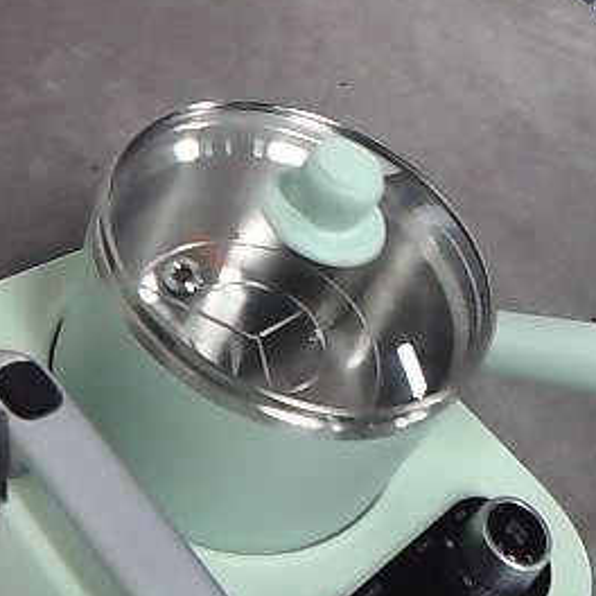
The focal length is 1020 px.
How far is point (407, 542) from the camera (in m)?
0.42
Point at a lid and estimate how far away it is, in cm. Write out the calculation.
Position in the image: (265, 208)
Edge pixels: (125, 149), (455, 385)
Span in pixels = sqrt((455 - 125)^2 + (385 - 149)^2) = 406 px
Actual span: about 15.3 cm
Distance from the camera = focal length * actual span / span in pixels = 1020 * 15.3 / 406 = 38.4 cm
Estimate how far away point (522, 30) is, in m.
0.92
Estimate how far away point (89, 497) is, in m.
0.31
